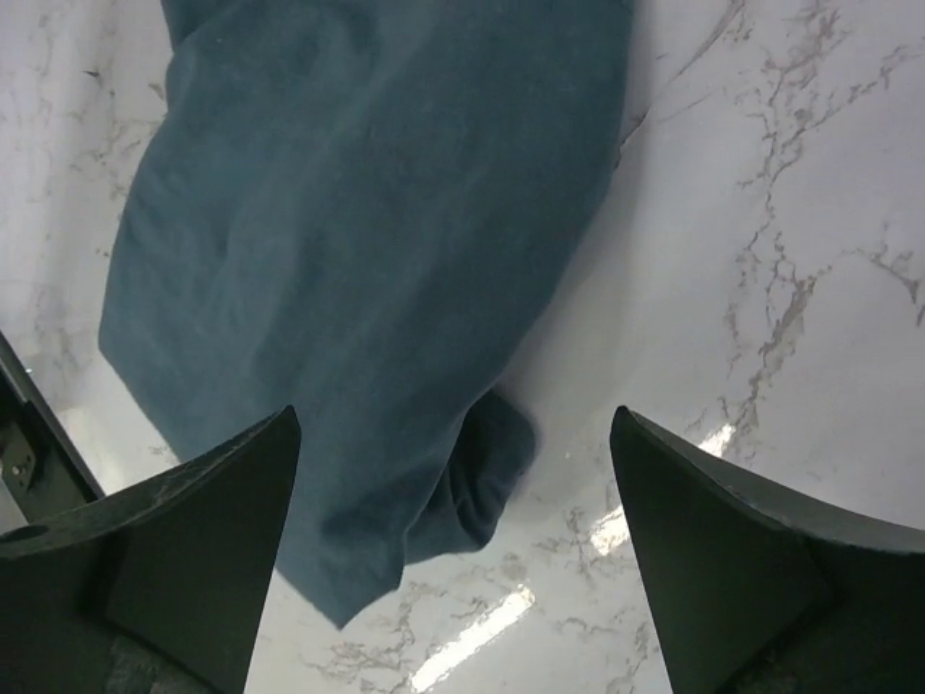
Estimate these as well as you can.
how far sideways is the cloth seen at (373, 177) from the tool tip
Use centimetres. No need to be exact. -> left 3 centimetres
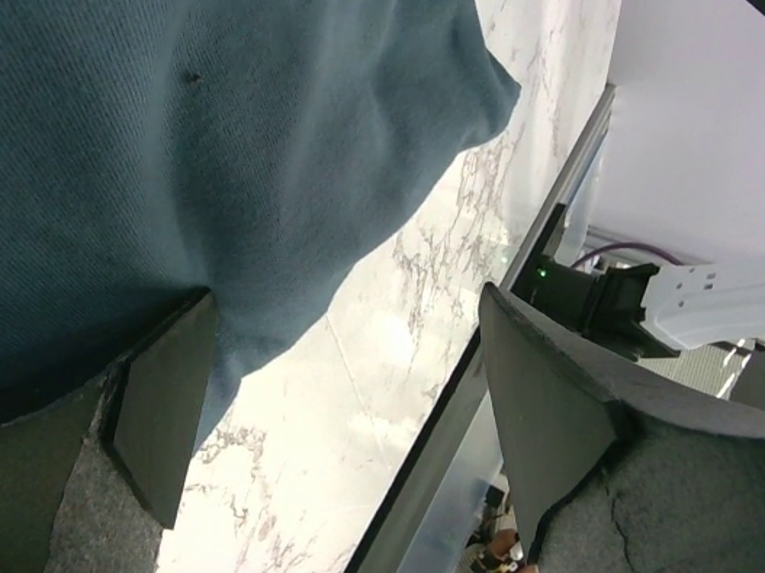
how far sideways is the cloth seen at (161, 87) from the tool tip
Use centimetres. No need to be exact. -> left 4 centimetres
